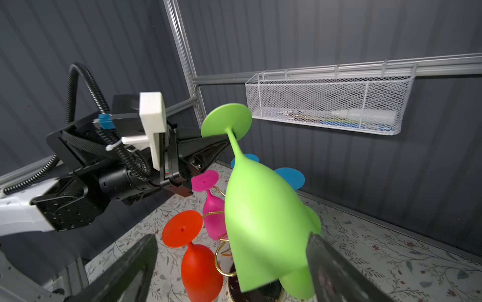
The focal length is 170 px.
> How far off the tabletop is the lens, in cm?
55.2cm
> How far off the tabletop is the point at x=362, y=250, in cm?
0.0cm
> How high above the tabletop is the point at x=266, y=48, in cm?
53.1cm
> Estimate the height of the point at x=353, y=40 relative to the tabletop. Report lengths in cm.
51.1cm
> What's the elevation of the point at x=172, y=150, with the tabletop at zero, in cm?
46.1cm
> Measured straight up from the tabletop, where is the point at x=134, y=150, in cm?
48.2cm
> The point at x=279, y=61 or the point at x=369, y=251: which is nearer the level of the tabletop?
The point at x=369, y=251
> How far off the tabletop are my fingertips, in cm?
46.3cm
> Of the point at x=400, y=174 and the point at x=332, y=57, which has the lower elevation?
The point at x=400, y=174
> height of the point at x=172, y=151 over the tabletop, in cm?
45.9cm
